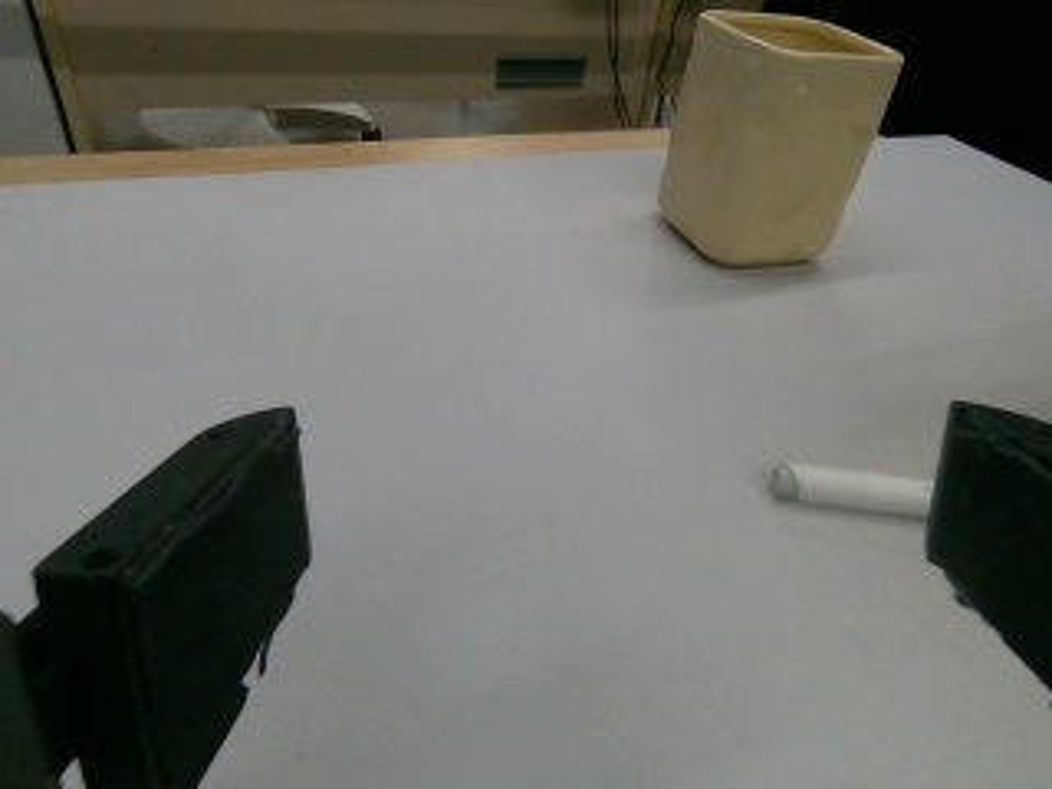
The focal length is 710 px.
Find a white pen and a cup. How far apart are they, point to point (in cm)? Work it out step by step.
White pen: at (866, 491), depth ≈ 24.2 cm
Cup: at (787, 77), depth ≈ 30.9 cm
Difference in the image plane ≈ 17.1 cm
Depth difference = 30.9 - 24.2 = 6.7 cm
Distance = √(difference in the image plane² + depth difference²) = √(17.1² + 6.7²) = 18.4 cm
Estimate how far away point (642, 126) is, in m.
1.736
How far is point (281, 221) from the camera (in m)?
0.359
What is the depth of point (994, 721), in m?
0.185
